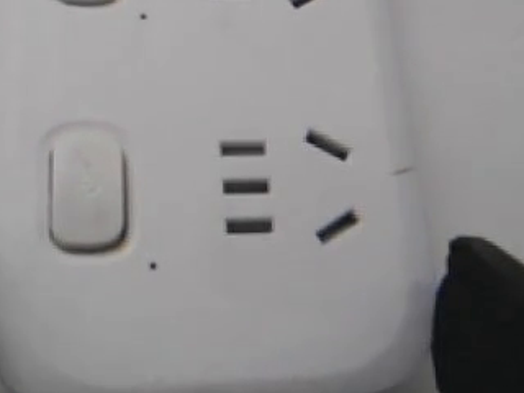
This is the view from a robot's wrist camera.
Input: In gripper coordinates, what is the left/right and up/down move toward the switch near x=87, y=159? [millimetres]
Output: 20 millimetres left, 22 millimetres up
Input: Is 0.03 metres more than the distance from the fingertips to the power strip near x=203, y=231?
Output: yes
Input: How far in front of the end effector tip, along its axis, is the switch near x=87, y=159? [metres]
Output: about 0.013 metres
